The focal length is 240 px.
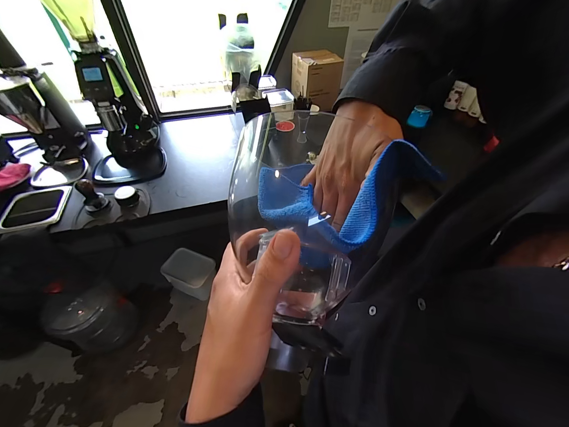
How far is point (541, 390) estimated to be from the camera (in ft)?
0.395

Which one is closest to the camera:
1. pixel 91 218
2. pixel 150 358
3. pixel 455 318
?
pixel 455 318

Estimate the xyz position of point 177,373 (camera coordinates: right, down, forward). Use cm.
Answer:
(-57.2, 85.5, 129.5)

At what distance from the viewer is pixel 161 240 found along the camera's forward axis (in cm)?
186.0

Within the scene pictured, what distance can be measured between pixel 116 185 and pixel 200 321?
979mm

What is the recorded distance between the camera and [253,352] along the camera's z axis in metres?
0.164

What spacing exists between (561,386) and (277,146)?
1.032 metres

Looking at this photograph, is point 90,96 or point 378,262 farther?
point 90,96

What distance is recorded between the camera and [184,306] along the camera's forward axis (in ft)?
4.962

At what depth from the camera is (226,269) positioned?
219 mm

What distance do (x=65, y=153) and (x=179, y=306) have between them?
1.023 metres

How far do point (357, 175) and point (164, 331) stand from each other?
1596 mm

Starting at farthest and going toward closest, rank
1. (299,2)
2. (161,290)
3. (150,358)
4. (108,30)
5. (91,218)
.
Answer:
(161,290), (150,358), (299,2), (108,30), (91,218)

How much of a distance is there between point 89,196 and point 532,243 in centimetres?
94.3

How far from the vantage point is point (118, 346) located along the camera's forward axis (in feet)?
4.397

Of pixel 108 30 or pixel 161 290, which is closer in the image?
pixel 108 30

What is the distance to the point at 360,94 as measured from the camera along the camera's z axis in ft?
0.805

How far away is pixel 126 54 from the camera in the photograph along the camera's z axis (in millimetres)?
951

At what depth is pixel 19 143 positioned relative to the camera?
0.950 meters

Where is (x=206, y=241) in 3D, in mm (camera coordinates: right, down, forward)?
(-662, 235, 2059)

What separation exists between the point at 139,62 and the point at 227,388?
123.4cm

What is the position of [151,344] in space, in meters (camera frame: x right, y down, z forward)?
(-0.757, 0.746, 1.379)
